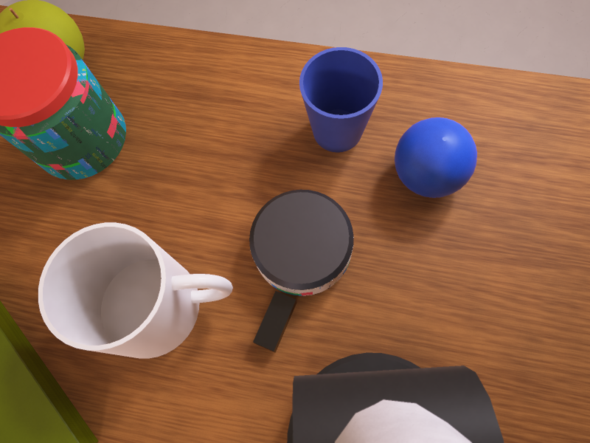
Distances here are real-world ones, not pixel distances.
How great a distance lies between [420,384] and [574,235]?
23.7cm

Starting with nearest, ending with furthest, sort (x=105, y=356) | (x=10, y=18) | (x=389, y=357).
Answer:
(x=389, y=357)
(x=105, y=356)
(x=10, y=18)

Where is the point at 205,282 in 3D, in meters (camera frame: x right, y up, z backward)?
(-0.062, -0.042, -0.339)

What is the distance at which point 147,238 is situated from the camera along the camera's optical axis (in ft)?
1.099

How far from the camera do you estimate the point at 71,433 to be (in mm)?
359

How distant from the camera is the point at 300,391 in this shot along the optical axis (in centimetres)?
27.4

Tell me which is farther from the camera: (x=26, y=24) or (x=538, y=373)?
(x=26, y=24)

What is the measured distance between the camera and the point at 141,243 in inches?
14.74

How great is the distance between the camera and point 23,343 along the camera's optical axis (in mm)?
400

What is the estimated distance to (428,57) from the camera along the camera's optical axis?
1341 mm

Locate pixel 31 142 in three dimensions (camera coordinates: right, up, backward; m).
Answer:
(-0.207, 0.062, -0.384)

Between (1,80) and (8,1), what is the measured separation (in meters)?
1.379

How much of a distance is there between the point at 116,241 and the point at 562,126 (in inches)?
15.93

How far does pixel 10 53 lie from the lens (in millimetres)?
374

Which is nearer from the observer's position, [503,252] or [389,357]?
[389,357]

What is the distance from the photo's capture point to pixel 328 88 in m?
0.436

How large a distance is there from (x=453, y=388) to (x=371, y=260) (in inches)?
6.53

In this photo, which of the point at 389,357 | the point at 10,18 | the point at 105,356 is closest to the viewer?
the point at 389,357

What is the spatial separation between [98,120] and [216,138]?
10.6 centimetres

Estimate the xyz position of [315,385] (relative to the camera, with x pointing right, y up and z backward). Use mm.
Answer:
(12, -93, -278)

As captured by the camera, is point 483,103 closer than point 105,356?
No

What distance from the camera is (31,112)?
35.7cm

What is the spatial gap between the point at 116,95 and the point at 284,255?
247mm
